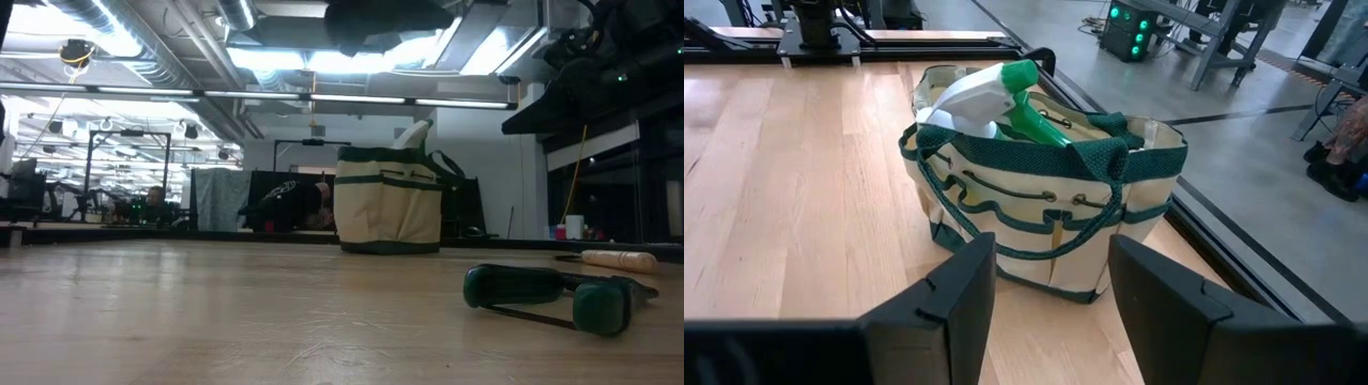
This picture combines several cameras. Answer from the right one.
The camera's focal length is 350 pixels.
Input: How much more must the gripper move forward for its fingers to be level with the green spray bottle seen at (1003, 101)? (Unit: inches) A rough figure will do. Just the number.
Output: 6
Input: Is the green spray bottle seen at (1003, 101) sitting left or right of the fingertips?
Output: left
